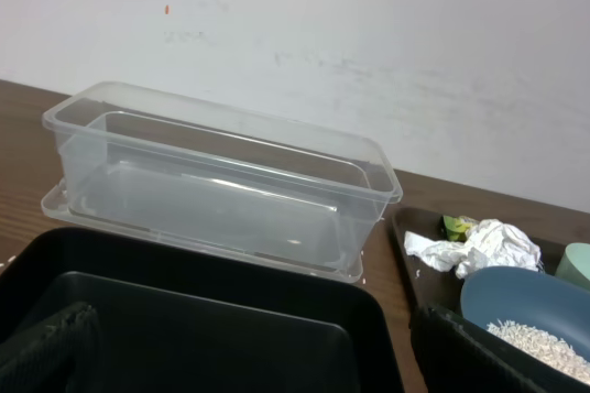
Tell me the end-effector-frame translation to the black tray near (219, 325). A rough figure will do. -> 27mm to the left, 142mm down and 136mm forward from the fingertips.
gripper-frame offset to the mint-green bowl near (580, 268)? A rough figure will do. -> Using the gripper's own axes, the move from the fingertips to the mint-green bowl near (580, 268) is 336mm to the right, 155mm down and 225mm forward.
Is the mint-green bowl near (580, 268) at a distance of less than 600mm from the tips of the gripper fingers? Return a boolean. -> True
